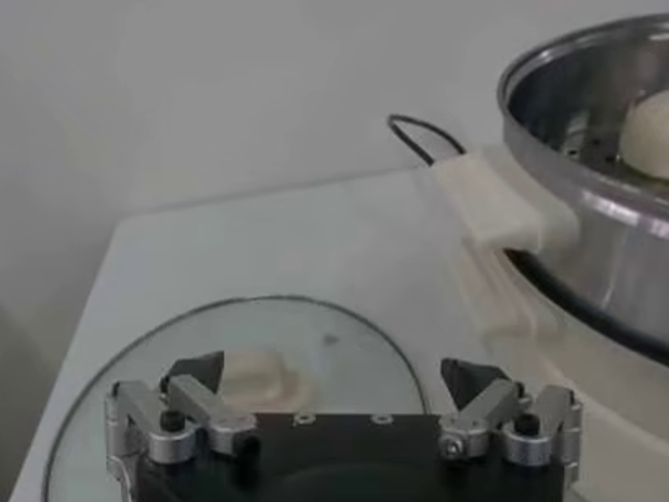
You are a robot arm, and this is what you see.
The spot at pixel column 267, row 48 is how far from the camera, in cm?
57.7 centimeters
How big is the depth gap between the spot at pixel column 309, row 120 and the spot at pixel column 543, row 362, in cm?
32.0 centimeters
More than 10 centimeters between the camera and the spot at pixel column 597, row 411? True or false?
true
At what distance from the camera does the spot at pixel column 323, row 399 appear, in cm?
40.7 centimeters
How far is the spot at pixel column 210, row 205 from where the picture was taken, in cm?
66.2 centimeters
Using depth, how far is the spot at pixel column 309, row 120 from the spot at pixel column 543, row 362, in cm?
41.4 centimeters
